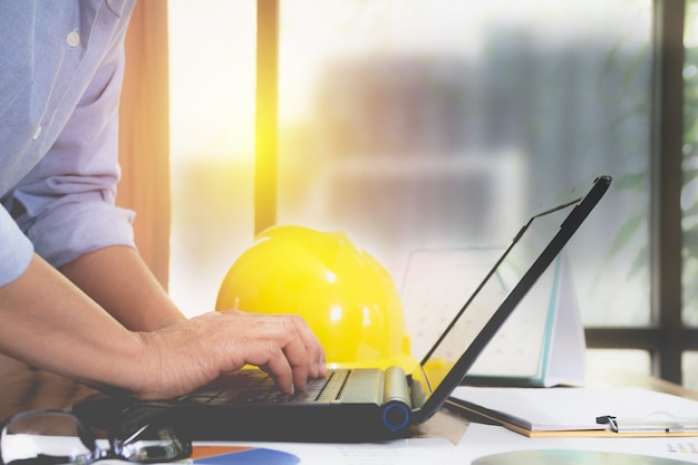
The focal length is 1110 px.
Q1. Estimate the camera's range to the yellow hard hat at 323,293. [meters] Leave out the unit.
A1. 1.14

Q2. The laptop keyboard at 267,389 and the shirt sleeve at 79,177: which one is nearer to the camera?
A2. laptop keyboard

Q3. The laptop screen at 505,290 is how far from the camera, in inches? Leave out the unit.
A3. 37

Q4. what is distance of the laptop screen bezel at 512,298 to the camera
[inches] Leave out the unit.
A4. 31

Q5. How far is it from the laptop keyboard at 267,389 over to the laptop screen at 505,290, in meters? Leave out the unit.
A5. 0.22

